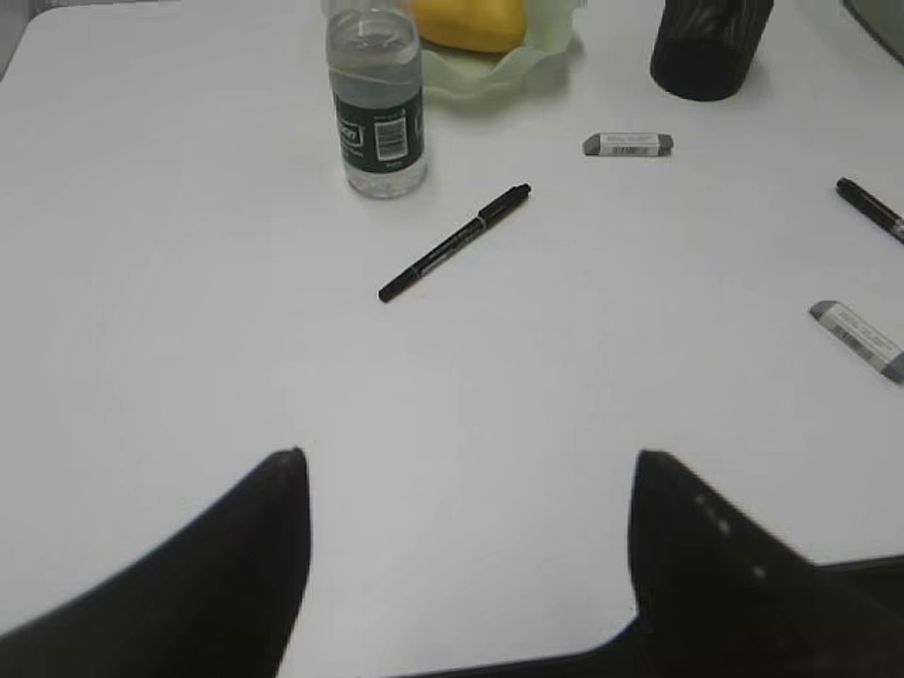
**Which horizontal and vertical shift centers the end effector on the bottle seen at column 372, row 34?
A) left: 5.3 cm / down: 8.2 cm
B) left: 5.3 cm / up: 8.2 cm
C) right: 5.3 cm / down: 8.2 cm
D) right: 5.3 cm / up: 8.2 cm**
B)

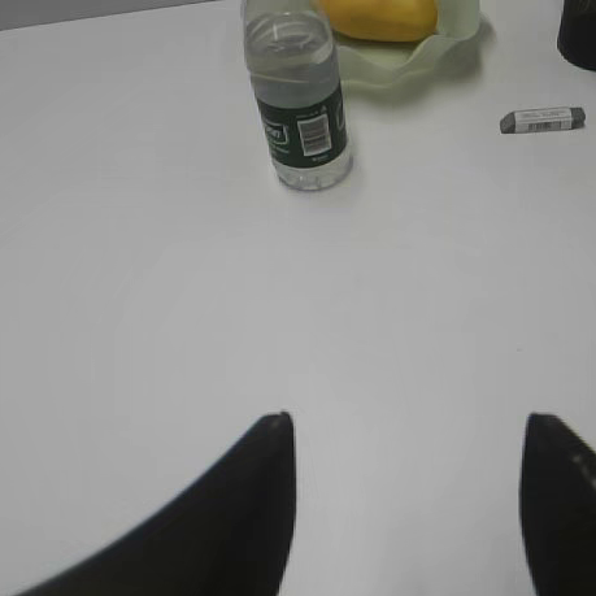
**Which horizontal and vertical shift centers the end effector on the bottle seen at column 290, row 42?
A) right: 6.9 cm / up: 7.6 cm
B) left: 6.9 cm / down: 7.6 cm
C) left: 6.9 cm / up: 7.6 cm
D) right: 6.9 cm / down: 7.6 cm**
C)

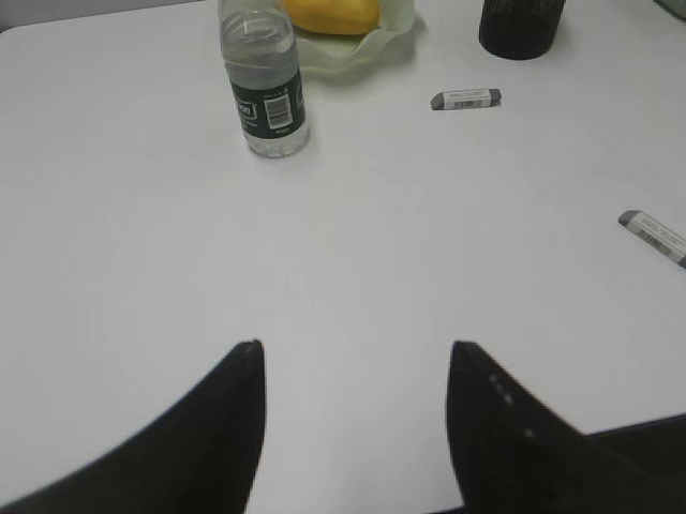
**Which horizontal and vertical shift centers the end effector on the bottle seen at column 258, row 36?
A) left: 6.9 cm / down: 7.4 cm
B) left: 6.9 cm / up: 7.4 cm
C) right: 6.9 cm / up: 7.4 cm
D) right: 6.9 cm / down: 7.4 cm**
B)

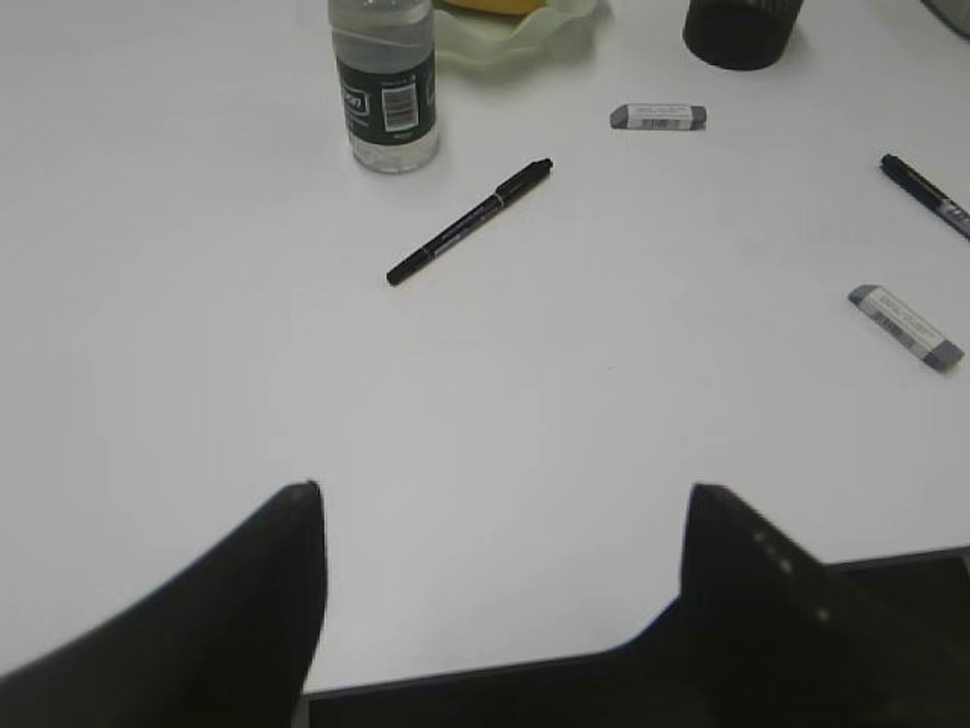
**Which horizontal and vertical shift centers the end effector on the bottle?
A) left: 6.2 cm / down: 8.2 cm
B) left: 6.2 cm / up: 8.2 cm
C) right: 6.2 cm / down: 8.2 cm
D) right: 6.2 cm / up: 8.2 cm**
B)

